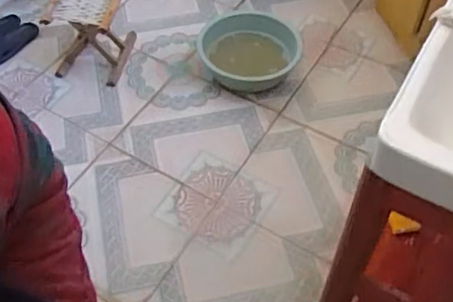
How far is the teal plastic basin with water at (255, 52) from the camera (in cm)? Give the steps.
Endpoints: (197, 52), (301, 52)
Real span ≈ 36.1 cm
Span in pixels = 301 − 197 = 104 px
Focal length ≈ 550 px
Distance from the camera = focal length × real span / span in pixels = 550 × 36.1 / 104 = 190.9 cm
